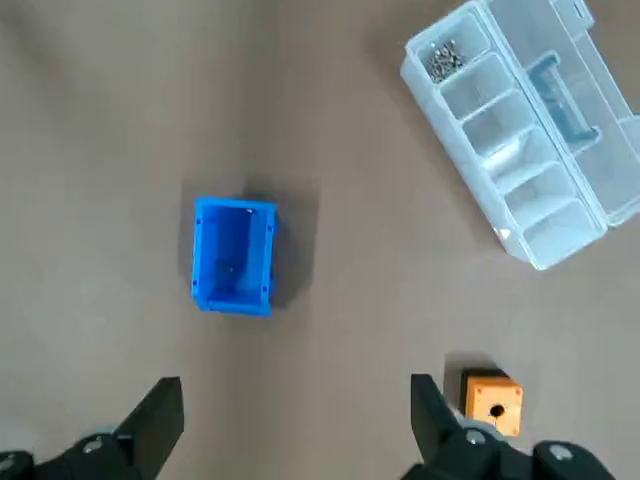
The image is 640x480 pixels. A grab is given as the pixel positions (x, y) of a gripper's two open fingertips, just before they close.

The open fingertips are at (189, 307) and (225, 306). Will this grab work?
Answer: No

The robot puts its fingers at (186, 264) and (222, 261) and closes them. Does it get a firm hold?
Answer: Yes

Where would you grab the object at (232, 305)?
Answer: [[257, 243], [287, 245]]

